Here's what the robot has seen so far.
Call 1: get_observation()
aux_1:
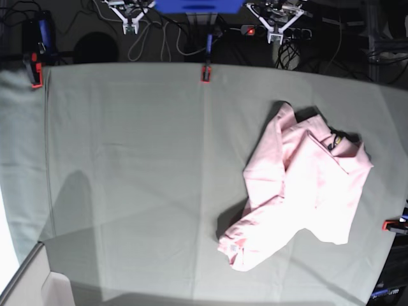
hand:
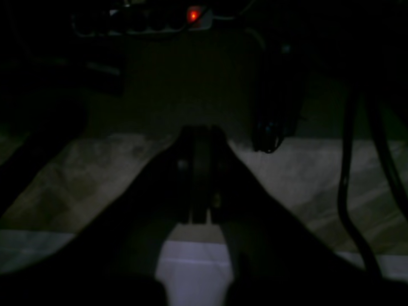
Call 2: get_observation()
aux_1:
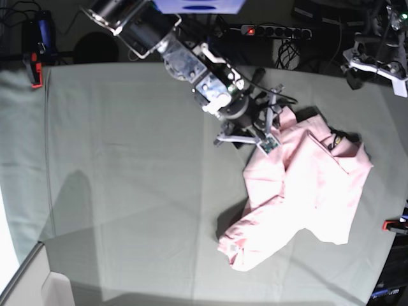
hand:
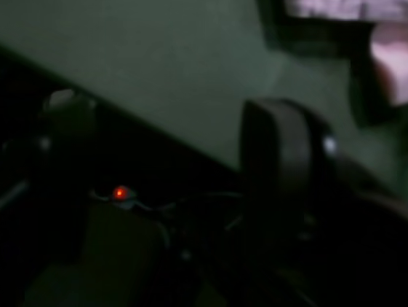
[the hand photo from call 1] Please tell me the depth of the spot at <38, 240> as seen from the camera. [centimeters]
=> 102.1
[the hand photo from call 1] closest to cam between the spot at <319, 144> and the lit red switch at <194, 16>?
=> lit red switch at <194, 16>
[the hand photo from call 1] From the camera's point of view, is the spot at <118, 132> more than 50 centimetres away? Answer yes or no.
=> yes
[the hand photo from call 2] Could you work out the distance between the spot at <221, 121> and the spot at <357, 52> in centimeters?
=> 9.2
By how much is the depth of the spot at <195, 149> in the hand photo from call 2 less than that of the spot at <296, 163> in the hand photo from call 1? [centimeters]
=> 57.8
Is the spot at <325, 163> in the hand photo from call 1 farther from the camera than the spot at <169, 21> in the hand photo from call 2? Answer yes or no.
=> yes
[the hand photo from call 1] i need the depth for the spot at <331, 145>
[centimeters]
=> 75.0
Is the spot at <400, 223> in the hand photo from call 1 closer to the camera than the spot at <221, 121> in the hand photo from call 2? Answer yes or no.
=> no
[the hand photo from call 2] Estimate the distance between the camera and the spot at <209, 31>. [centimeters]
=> 21.6
